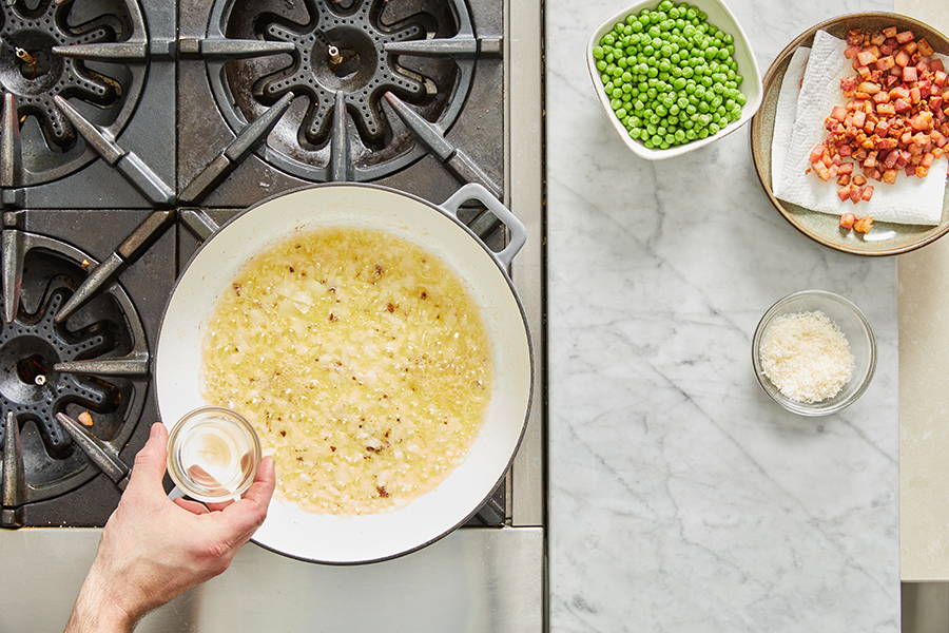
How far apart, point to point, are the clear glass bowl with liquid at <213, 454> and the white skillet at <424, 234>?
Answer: 249 millimeters
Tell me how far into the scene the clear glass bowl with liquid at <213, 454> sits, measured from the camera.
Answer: 1006 millimeters
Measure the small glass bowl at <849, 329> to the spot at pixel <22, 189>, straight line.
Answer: 701 millimeters
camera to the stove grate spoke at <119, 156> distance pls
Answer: 1060 millimeters
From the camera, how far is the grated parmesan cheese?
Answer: 1054 millimeters
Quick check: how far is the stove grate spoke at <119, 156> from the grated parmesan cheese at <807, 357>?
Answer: 591 millimeters
